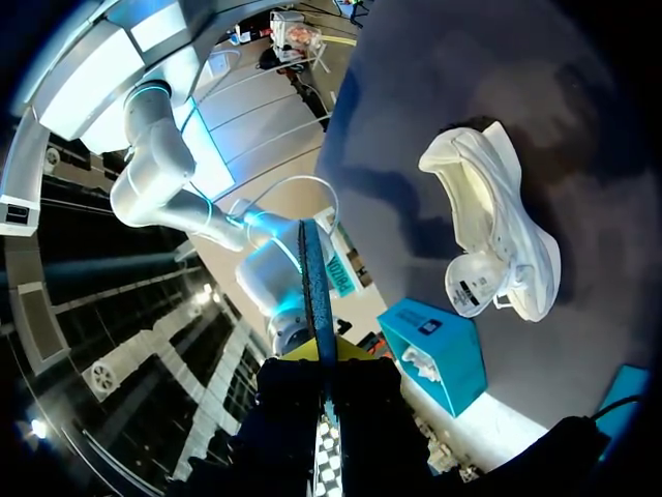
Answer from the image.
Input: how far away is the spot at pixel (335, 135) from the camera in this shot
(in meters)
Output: 0.594 meters.
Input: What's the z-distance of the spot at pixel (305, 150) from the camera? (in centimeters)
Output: 210.9 centimeters.
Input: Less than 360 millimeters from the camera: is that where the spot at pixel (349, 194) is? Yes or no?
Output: No.
